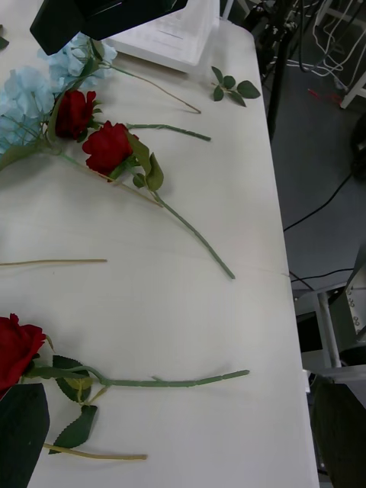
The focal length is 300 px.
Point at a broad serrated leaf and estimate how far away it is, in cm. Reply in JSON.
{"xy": [79, 431], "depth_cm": 29.2}
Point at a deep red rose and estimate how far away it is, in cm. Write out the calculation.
Position in the image: (74, 114)
Edge pixels: (70, 137), (79, 91)
Span in the image = √((79 - 70)² + (137 - 91)²) = 47 px
Physical span ≈ 7.6 cm
Depth = focal length · physical span / span in the image = 300 · 7.6 / 47 = 48.5 cm
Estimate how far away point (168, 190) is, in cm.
50.5
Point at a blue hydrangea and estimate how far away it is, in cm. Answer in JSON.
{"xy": [65, 66], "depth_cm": 40.5}
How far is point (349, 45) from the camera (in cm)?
301.4
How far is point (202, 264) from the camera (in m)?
0.446
